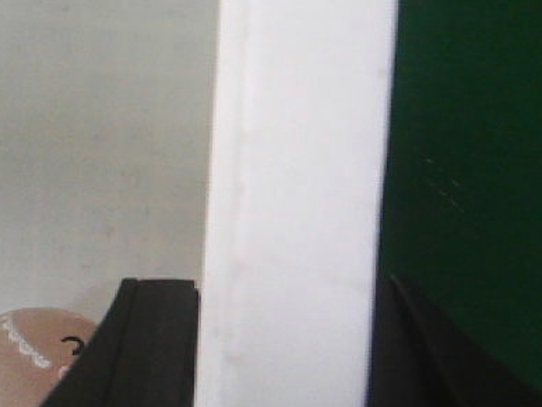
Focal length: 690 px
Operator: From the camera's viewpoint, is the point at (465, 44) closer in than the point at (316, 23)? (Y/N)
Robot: N
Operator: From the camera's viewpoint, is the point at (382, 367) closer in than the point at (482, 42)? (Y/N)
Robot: Y
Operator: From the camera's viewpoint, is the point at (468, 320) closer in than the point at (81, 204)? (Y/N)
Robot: N
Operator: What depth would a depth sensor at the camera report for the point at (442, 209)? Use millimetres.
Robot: 377 mm
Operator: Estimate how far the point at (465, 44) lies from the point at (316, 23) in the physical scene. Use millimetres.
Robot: 339 mm
